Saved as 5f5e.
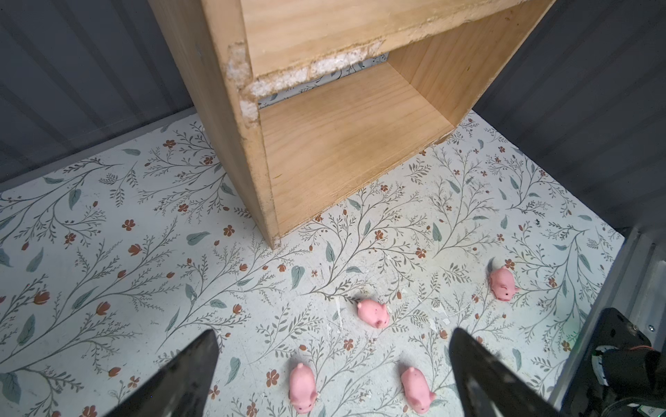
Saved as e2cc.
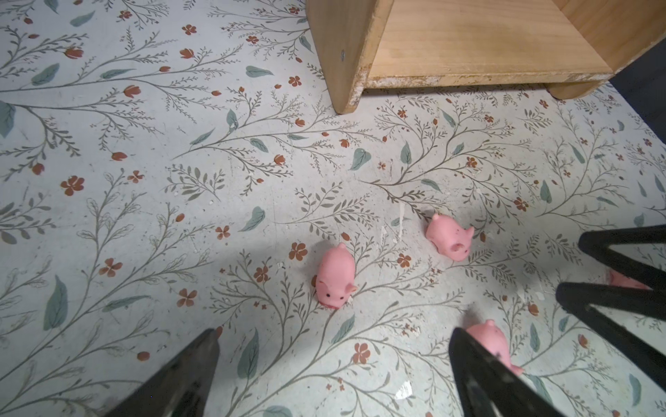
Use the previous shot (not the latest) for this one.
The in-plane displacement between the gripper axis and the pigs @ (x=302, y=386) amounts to 0.034 metres left and 0.211 metres down.
